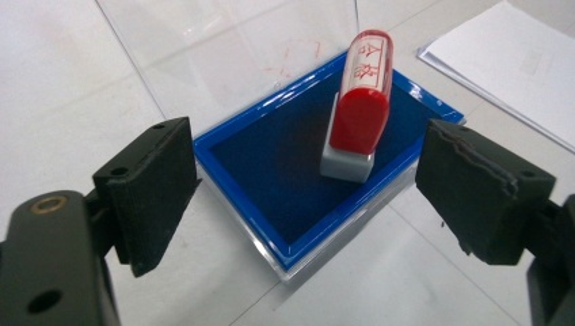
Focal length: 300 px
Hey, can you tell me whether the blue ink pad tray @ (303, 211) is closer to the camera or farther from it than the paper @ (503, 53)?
Closer
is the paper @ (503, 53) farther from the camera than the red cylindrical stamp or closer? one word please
Farther
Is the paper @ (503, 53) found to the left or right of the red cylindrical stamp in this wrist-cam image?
Right
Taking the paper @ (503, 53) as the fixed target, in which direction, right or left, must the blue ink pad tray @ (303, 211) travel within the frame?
Right
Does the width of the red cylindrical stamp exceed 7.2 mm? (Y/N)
Y
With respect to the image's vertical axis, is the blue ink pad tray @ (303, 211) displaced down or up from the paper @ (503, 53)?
Down
